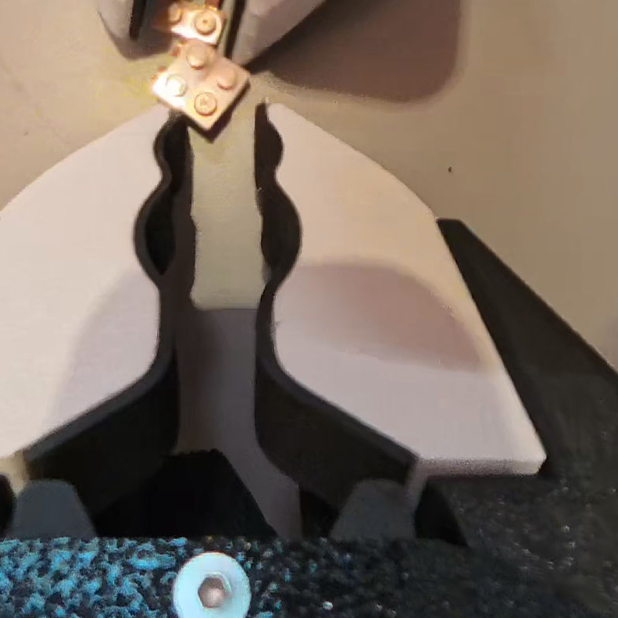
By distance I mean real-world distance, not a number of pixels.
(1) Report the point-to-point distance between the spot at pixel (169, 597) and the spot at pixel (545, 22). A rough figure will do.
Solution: 14 cm
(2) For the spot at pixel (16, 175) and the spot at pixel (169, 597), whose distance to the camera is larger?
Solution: the spot at pixel (16, 175)
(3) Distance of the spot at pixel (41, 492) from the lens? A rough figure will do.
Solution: 6 cm
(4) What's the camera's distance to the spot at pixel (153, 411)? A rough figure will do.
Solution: 7 cm
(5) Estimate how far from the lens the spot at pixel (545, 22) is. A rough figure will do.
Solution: 15 cm
